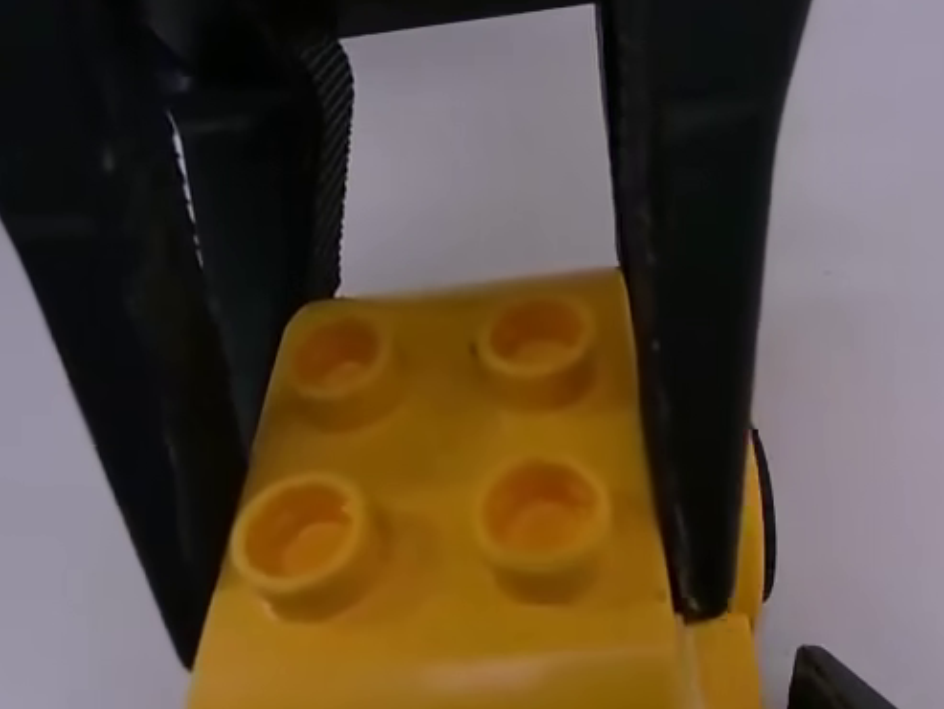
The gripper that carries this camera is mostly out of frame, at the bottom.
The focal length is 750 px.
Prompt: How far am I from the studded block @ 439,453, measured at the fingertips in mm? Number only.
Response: 47

